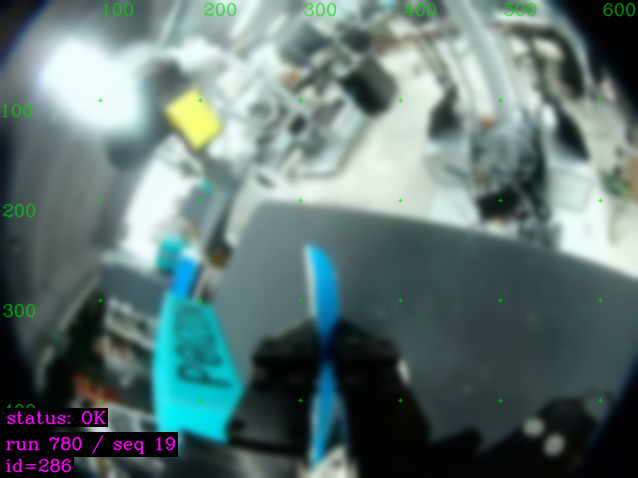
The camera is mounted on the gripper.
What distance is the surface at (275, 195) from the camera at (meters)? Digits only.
1.40
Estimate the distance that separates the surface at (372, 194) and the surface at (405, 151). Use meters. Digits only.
0.41
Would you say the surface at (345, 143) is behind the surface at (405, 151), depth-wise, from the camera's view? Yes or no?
yes
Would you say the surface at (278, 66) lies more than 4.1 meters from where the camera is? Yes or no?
no
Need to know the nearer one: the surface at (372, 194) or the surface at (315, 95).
surface at (372, 194)
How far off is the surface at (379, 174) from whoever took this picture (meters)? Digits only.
1.40
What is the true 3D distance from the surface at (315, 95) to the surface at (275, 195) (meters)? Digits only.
1.93
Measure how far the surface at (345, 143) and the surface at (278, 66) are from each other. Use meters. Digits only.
2.24
